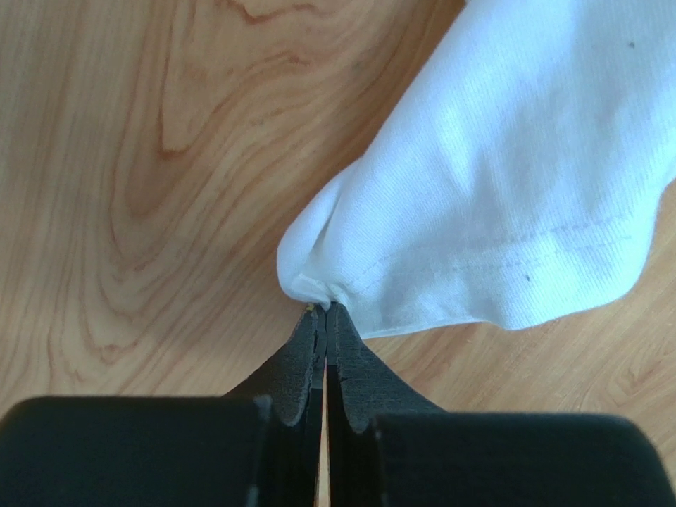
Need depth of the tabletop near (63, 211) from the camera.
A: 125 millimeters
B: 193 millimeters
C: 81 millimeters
A
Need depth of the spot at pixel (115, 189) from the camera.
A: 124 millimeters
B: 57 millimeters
A
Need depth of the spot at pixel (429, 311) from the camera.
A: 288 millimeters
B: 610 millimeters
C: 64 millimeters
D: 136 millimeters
D
